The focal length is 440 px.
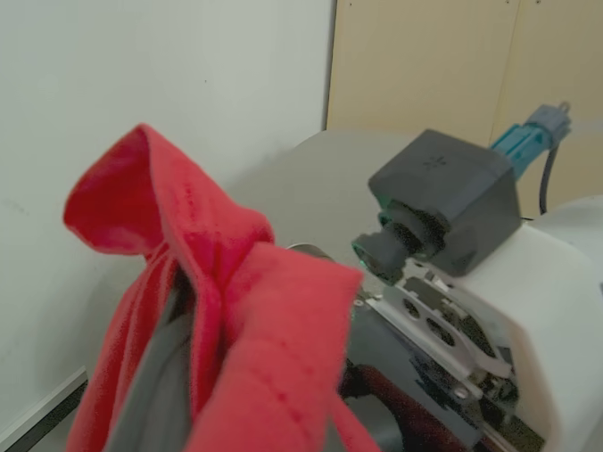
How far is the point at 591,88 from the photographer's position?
3.699 feet

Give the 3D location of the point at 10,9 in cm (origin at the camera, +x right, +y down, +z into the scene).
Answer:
(-38.5, -29.4, 50.9)

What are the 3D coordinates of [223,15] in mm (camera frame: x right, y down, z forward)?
(-178, -488, 983)

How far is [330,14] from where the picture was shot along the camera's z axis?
1.626 metres

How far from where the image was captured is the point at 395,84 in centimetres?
154.7

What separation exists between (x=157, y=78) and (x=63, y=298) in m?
0.454

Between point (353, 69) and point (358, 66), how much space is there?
18 millimetres

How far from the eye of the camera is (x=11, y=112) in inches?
21.14

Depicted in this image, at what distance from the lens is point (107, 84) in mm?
696

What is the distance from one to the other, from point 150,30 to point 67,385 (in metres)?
0.681

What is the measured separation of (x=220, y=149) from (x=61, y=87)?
0.503 meters

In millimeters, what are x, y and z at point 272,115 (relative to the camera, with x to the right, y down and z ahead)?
(-89, -335, 1322)

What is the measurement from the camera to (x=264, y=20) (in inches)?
45.85

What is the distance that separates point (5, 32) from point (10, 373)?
51.4 centimetres

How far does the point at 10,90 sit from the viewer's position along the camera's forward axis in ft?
1.734

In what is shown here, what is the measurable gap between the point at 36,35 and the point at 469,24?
1181mm

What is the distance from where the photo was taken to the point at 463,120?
5.139 ft

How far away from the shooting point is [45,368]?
680mm
